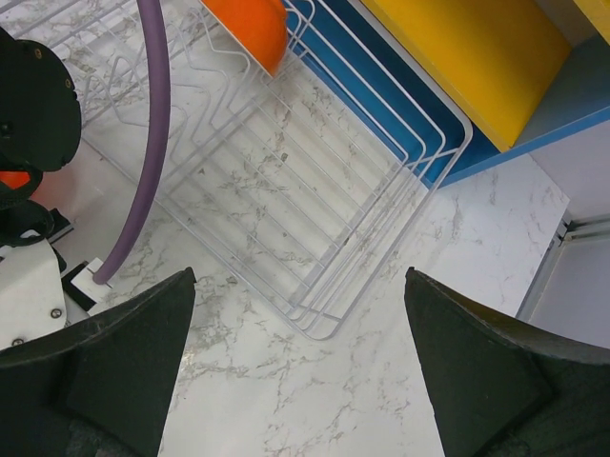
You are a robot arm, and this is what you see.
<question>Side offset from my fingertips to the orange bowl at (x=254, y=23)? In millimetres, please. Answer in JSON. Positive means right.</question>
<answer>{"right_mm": -42}</answer>
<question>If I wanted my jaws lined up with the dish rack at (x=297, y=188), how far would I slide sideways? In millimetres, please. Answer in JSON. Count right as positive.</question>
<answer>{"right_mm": -3}</answer>
